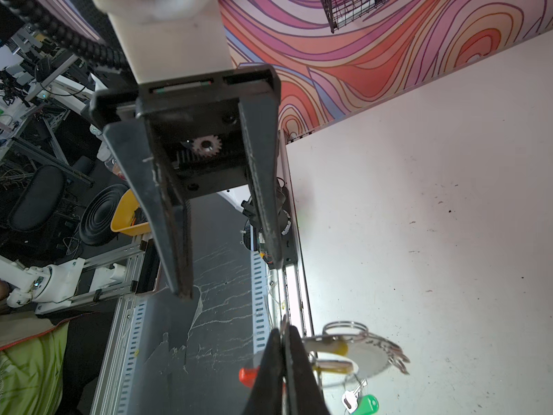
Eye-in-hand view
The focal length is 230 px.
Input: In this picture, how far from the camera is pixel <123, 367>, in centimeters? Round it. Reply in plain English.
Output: Roughly 59 cm from the viewpoint.
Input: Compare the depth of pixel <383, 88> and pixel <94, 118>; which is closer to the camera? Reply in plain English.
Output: The nearer one is pixel <94, 118>.
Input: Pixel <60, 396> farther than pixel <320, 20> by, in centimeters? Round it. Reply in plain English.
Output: 16 cm more distance.
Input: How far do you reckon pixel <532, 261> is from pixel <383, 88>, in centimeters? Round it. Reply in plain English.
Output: 51 cm or so.
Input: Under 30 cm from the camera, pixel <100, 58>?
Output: Yes
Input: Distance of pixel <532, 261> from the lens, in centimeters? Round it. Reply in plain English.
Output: 36 cm.
